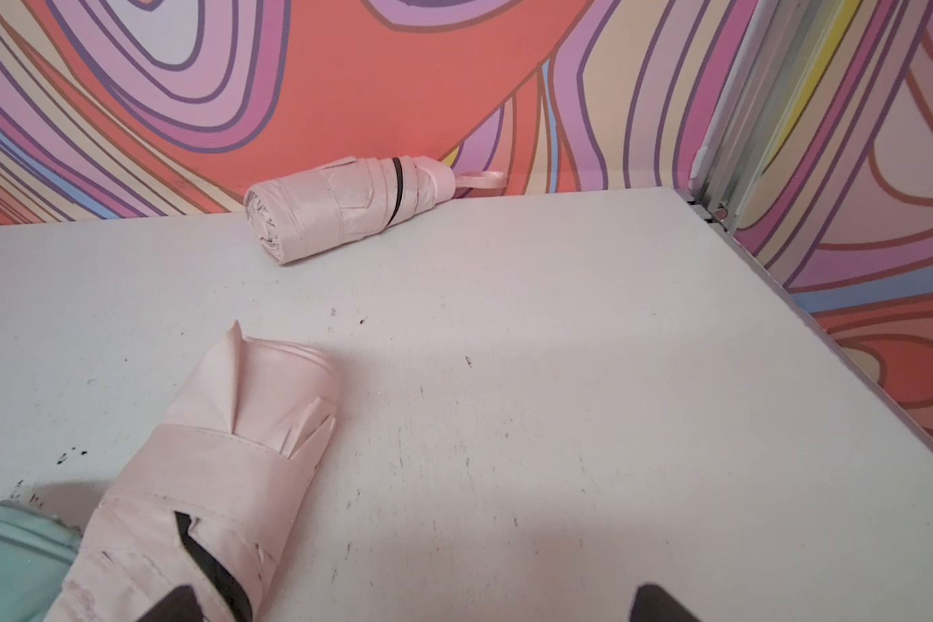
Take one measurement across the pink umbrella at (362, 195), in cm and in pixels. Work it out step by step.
Actual span ≈ 16.4 cm
Edge pixels: (253, 228), (451, 170)
Span in pixels = √((451 − 253)² + (228 − 170)²) = 206 px
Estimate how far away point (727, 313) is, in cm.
27.9
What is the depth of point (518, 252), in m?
0.333
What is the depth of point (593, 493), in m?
0.199
